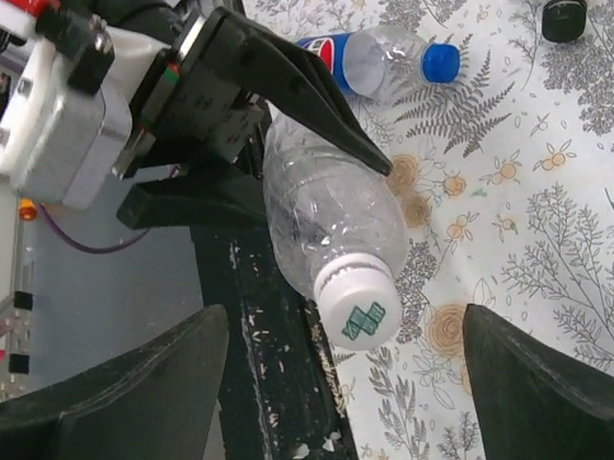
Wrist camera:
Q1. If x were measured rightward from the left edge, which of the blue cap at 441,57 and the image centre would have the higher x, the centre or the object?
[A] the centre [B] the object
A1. B

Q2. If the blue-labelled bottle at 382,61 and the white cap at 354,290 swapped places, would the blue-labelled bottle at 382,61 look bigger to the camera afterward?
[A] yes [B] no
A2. A

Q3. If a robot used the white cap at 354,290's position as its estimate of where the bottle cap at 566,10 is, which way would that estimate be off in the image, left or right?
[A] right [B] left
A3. B

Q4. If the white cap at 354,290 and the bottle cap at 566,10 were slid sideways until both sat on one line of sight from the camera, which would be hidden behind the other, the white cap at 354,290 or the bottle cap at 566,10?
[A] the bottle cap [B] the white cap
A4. A

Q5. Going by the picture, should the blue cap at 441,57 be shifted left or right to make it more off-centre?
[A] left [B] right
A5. B

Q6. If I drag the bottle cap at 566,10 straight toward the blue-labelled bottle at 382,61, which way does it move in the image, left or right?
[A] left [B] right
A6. A

